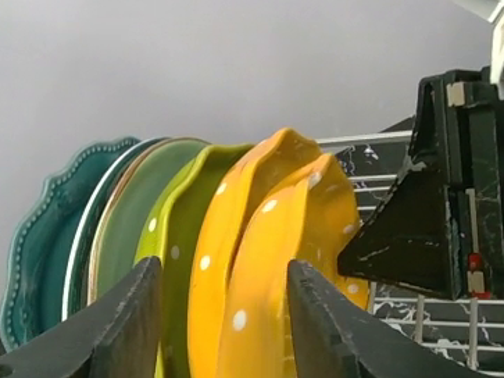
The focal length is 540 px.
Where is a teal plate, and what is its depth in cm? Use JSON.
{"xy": [45, 235], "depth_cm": 29.1}
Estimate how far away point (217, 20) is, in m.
0.575
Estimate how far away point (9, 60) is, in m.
0.540
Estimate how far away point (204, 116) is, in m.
0.653
